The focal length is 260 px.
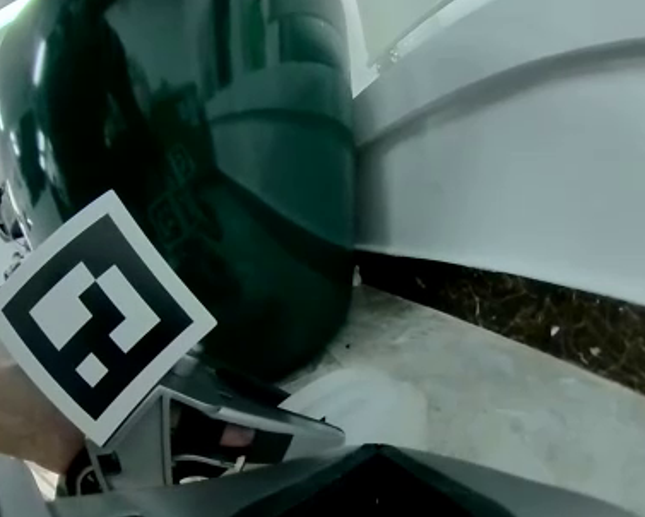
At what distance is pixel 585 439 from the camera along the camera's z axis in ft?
0.361

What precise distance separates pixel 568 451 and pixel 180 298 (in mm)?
283

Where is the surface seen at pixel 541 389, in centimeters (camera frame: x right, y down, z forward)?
(22.5, 12.6, 18.3)

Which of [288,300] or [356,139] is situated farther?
[356,139]

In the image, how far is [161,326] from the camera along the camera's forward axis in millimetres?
86

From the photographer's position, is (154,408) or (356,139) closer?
(154,408)

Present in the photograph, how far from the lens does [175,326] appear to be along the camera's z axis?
0.088m

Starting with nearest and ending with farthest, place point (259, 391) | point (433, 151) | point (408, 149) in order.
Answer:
point (259, 391), point (433, 151), point (408, 149)

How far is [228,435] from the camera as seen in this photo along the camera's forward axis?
4.03 inches

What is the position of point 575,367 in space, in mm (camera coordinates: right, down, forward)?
(285, 109, 187)

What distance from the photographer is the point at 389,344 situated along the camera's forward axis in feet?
1.181

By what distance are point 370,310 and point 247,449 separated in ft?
1.376

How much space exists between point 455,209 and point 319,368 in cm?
31.0

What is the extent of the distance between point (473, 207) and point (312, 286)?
0.815 ft

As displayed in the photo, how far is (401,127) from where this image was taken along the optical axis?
0.425 m

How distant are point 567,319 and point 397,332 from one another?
246mm

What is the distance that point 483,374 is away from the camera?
23.7 centimetres

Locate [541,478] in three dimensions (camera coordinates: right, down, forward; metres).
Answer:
(0.159, 0.157, 0.102)

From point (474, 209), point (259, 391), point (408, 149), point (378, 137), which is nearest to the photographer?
point (259, 391)

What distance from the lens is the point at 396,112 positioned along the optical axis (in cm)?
40.1

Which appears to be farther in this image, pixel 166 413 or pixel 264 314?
pixel 264 314

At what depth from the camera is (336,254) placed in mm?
380

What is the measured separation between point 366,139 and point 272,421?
51.2cm
